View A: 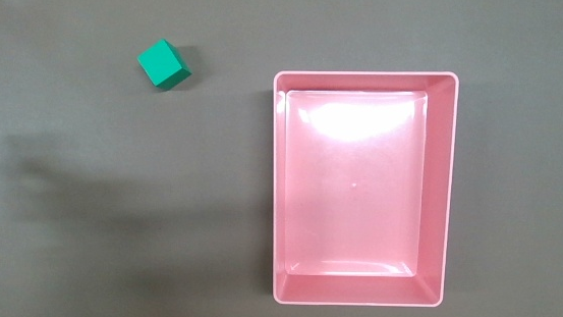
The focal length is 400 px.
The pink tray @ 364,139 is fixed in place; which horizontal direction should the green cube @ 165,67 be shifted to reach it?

right

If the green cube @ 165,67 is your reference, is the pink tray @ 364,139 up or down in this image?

down

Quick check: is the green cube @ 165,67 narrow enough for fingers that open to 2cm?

no

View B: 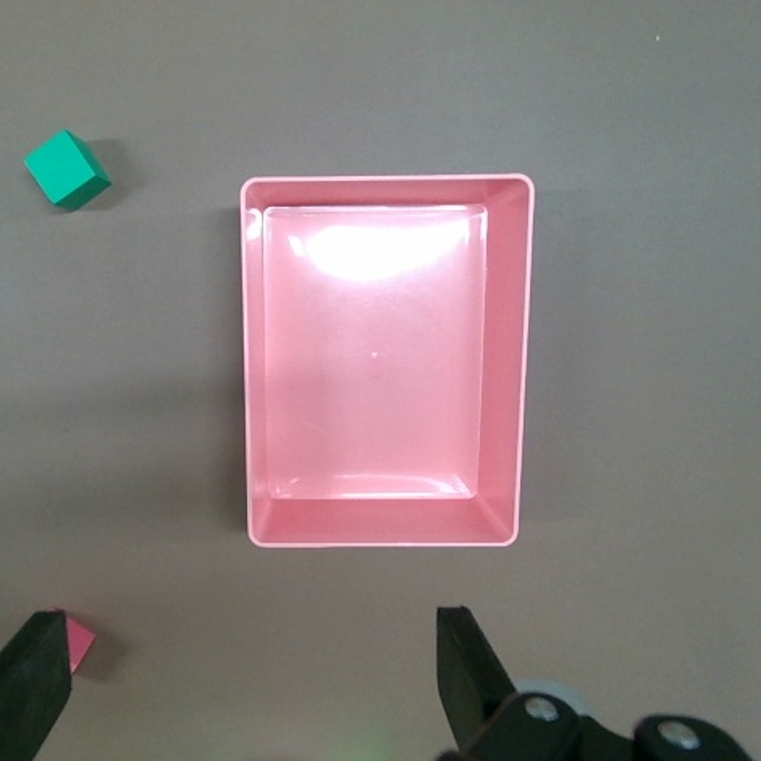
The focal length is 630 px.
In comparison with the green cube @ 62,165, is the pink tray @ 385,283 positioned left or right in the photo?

right

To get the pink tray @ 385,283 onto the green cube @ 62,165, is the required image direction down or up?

up

